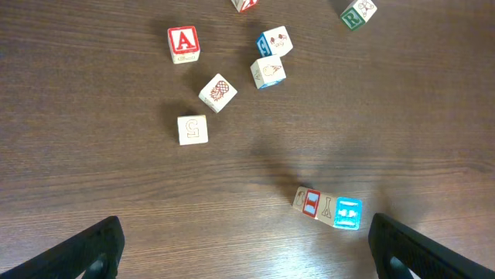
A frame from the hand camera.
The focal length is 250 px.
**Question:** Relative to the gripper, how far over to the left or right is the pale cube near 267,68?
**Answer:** 0.023 meters right

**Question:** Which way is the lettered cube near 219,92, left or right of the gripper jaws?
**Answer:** Left

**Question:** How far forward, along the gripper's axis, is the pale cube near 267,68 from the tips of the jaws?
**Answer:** 0.240 meters

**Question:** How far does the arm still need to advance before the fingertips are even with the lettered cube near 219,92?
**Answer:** 0.209 meters

